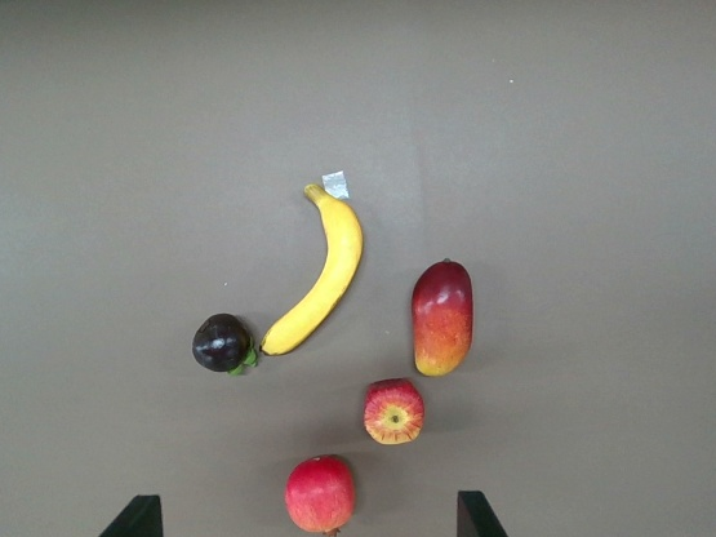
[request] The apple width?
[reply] 2.4 in
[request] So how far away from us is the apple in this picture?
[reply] 20.1 in
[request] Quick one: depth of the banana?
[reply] 20.5 in
